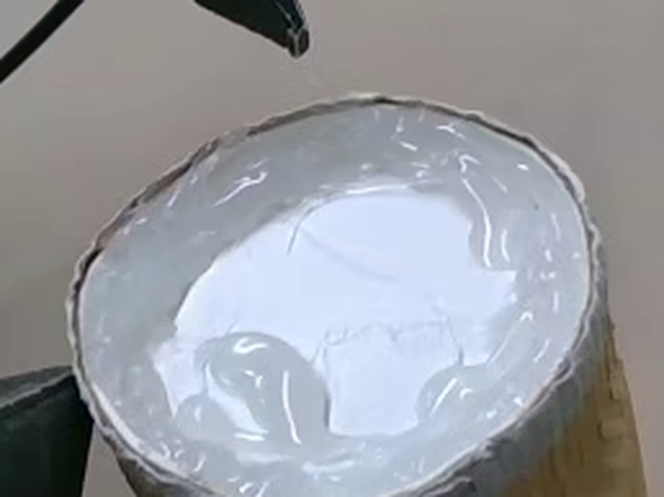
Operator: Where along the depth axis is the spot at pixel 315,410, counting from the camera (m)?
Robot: 0.085 metres.
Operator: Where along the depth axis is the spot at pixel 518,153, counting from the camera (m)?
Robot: 0.100 metres.
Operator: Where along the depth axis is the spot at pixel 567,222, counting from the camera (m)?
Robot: 0.091 metres.
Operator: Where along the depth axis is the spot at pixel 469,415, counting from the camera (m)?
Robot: 0.081 metres.
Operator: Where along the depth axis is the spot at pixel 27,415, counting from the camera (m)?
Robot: 0.089 metres.
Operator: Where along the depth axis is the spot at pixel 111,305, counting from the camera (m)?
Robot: 0.098 metres.
